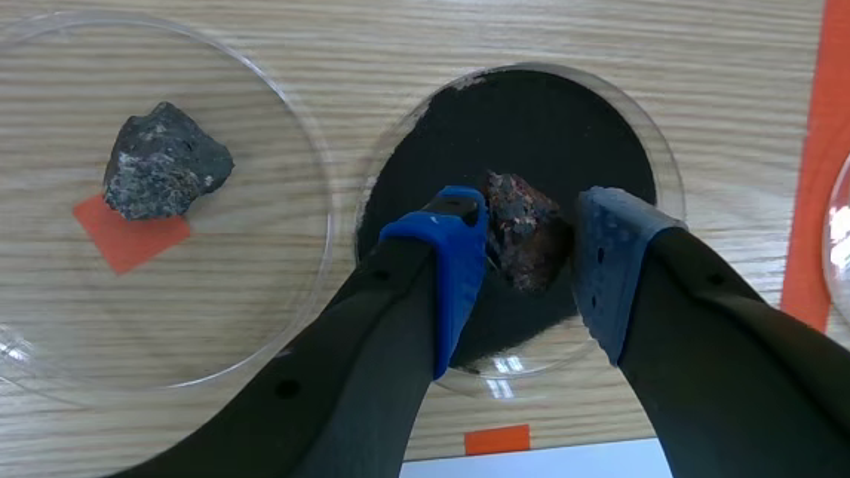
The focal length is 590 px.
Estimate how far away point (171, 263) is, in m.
0.15
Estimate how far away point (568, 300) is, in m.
0.17
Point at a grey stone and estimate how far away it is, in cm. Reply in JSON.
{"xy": [166, 161], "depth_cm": 12.3}
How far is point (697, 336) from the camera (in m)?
0.10
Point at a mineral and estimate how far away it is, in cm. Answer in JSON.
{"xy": [519, 226], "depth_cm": 14.7}
